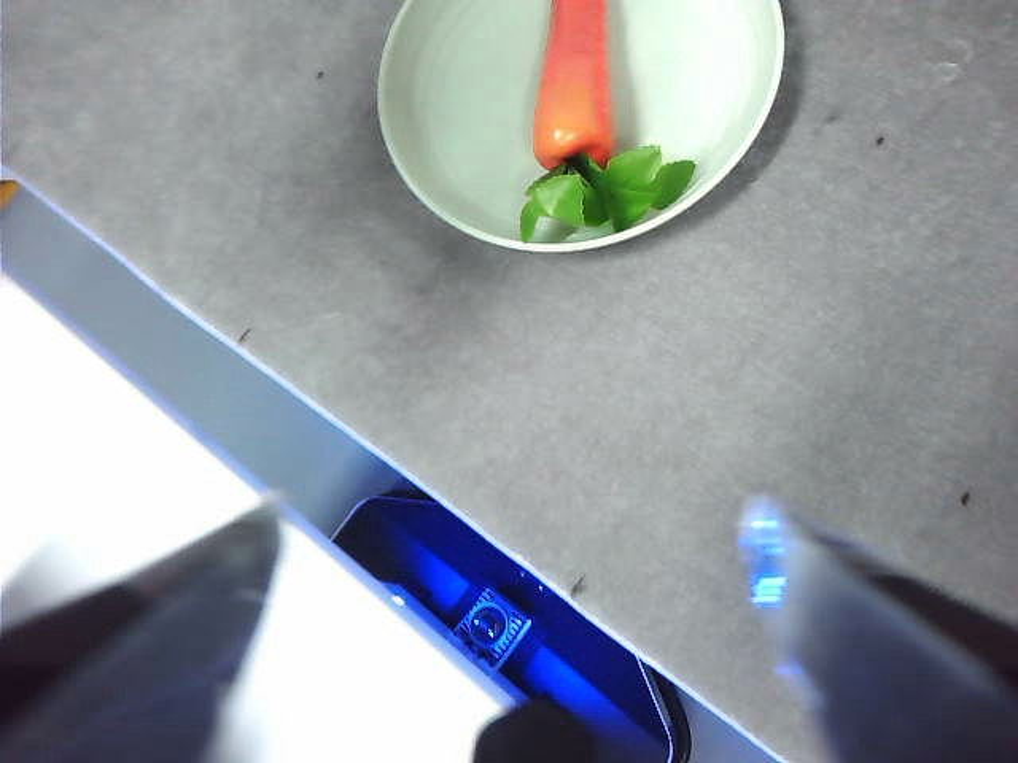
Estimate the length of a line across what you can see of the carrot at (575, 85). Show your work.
Real size ≈ 3.3 cm
Edge pixels: (541, 85), (610, 85)
Size in the image = 610 - 541 = 69 px
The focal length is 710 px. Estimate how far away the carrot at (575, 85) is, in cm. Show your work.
Distance from the camera = focal length × real size / size in the image = 710 × 3.3 / 69 = 34.0 cm
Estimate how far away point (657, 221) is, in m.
0.327
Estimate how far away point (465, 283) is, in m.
0.369
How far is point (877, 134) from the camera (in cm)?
34.0
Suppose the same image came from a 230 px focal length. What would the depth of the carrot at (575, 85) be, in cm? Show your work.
Distance from the camera = focal length × real size / size in the image = 230 × 3.3 / 69 = 11.0 cm
